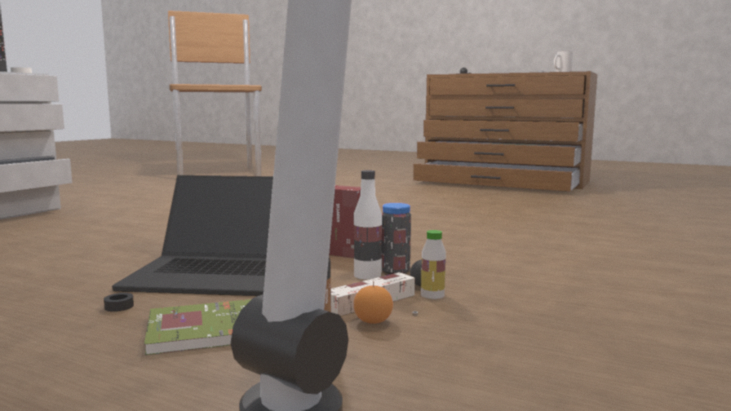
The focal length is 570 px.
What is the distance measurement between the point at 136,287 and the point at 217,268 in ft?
0.589

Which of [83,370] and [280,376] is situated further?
[83,370]

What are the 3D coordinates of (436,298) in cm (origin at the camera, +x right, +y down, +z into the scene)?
(13.7, 18.0, 110.7)

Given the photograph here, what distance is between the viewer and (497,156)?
2525 mm

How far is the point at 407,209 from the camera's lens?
124.4 cm

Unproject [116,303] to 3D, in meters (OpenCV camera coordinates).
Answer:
(-0.449, 0.177, 1.028)

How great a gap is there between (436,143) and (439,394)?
78.24 inches

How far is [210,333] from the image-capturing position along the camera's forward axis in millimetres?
889

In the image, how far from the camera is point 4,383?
76.6 centimetres

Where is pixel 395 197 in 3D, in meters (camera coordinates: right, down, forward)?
(0.120, -0.031, 2.294)

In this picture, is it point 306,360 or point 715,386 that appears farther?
point 715,386

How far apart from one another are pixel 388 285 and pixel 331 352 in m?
0.447

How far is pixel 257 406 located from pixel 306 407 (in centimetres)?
5.6

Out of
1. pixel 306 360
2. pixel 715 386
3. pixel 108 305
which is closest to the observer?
pixel 306 360

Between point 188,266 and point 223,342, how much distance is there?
43.0 centimetres

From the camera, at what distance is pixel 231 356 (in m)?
0.850

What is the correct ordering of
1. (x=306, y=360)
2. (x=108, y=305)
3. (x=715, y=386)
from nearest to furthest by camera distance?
(x=306, y=360), (x=715, y=386), (x=108, y=305)

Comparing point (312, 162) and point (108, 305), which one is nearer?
point (312, 162)

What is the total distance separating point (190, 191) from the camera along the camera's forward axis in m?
1.428

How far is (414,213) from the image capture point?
6.468 ft

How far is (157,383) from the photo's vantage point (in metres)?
0.768

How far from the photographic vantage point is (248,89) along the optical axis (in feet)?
9.200

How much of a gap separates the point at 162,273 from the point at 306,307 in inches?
27.79
